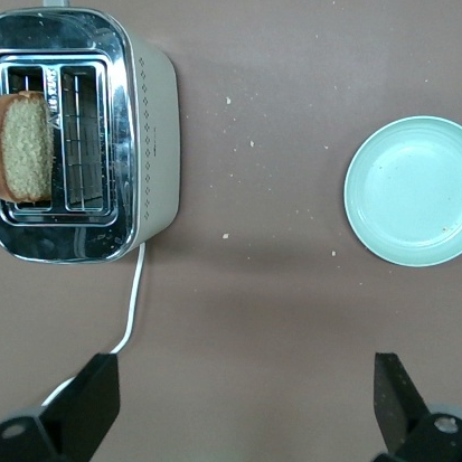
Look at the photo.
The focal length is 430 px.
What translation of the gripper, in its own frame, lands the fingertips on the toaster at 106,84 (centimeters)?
14.8 to the left, 14.7 up and 25.4 forward
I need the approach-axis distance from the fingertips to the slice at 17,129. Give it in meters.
0.235
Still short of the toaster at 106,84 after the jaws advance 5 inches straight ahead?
Yep.
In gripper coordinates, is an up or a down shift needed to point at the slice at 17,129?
up
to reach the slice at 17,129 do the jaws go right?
Nope.
